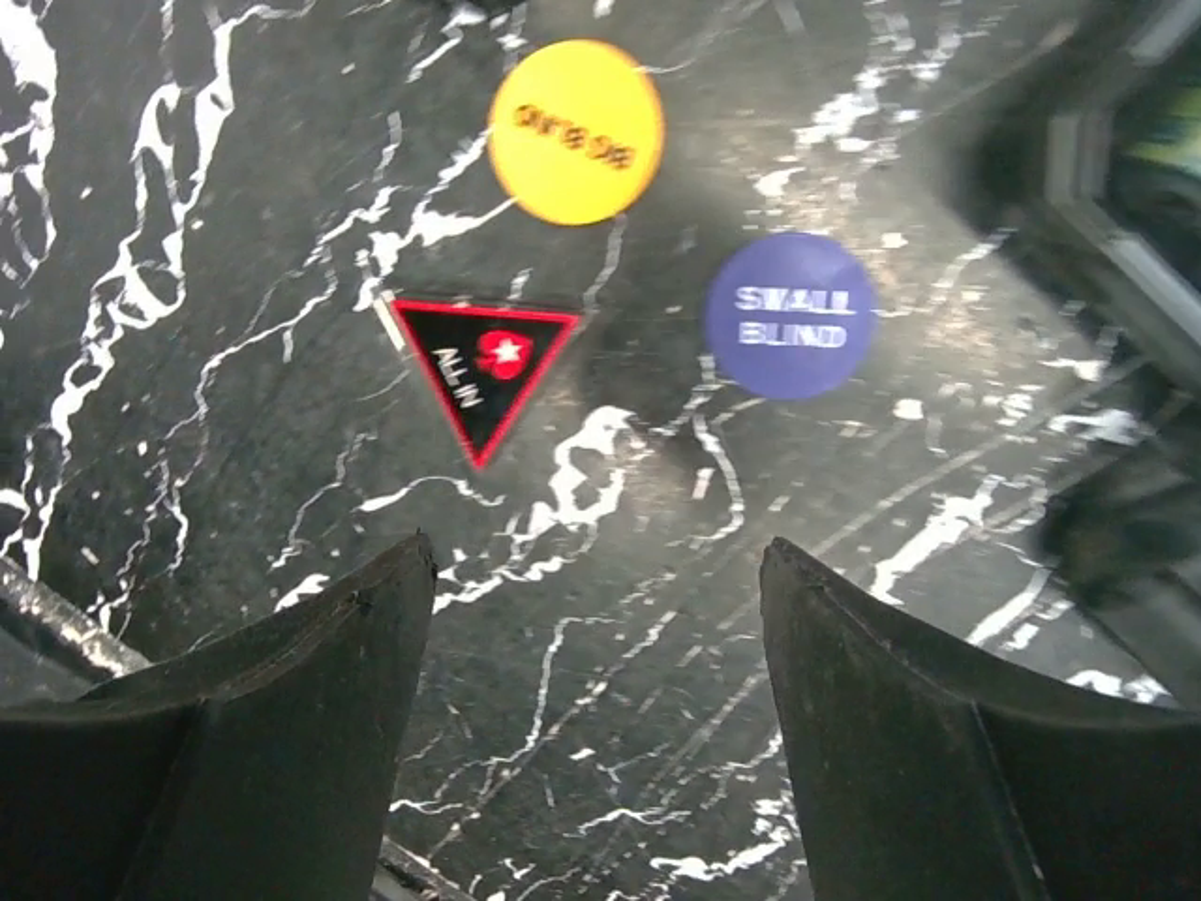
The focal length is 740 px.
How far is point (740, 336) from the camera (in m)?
0.21
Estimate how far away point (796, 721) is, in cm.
12.0
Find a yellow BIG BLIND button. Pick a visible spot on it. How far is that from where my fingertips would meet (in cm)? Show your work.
Where the fingertips would meet: pixel (594, 555), depth ≈ 14.9 cm
Yellow BIG BLIND button: pixel (577, 113), depth ≈ 20.3 cm
Ahead = object depth - fingertip depth = 20.3 - 14.9 = 5.4 cm
Right of the fingertips ≈ -0.5 cm
Down from the fingertips ≈ -11.5 cm
Straight-line distance = √(ahead² + right² + down²) = √(5.4² + (-0.5)² + (-11.5)²) = 12.7 cm
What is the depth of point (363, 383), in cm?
24.0
